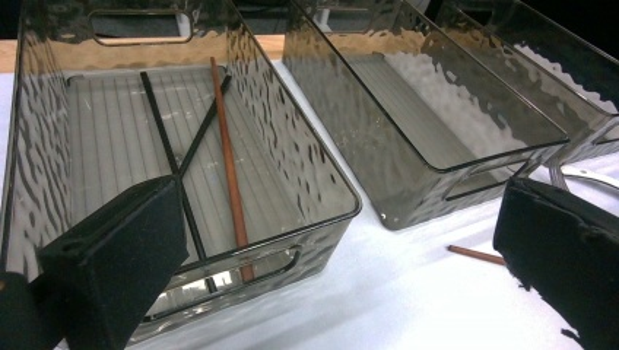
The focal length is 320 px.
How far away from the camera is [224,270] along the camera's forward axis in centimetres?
14.5

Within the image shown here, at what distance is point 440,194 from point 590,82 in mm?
369

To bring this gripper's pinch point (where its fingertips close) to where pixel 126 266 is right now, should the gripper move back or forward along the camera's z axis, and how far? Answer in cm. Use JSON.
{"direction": "back", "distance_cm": 5.0}

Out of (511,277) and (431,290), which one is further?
(511,277)

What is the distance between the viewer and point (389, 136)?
0.23 m

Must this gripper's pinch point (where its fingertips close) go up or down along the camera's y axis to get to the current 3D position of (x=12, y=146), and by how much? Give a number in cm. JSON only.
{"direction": "up", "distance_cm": 2.1}

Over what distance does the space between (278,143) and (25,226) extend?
0.16 metres

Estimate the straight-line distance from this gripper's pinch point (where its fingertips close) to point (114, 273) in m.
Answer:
0.07

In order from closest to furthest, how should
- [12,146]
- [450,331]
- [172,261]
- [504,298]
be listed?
[172,261]
[12,146]
[450,331]
[504,298]

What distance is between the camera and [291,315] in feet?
0.66

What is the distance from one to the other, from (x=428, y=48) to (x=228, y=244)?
31.3cm

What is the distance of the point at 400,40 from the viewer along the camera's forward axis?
405 millimetres

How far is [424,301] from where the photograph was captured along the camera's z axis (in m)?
0.22

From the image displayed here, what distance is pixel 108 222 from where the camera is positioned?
0.206 feet

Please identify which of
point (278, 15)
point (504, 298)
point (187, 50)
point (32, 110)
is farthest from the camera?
point (278, 15)

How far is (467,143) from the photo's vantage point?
0.34 meters

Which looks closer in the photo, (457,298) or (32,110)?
(32,110)

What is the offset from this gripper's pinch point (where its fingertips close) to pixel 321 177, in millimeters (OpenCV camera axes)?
(-2, -7, 89)

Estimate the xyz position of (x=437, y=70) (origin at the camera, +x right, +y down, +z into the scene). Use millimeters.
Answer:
(147, -121, 363)

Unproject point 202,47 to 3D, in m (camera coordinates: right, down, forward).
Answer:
(-0.111, -0.133, 0.327)

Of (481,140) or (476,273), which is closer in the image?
(476,273)

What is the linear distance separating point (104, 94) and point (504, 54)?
1.420 ft

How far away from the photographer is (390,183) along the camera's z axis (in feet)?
0.78

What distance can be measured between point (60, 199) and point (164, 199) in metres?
0.17

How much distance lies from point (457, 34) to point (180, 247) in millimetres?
462

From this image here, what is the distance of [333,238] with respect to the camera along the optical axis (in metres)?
0.18

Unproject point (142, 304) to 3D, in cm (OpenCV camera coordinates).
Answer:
(-3.7, 2.8, 6.9)
